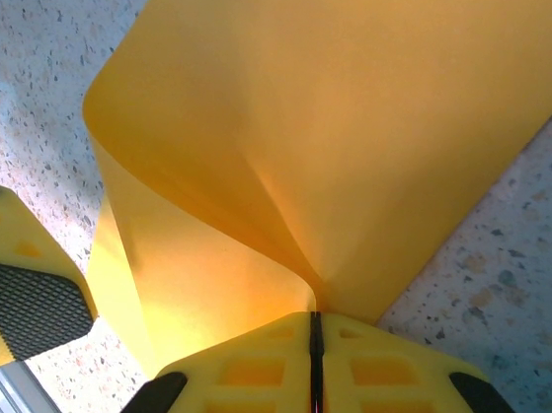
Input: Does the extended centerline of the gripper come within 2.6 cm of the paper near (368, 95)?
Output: nope
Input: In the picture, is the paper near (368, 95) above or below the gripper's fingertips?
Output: above
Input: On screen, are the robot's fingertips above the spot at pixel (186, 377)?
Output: yep
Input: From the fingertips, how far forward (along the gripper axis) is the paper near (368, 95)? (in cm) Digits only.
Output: 0.7
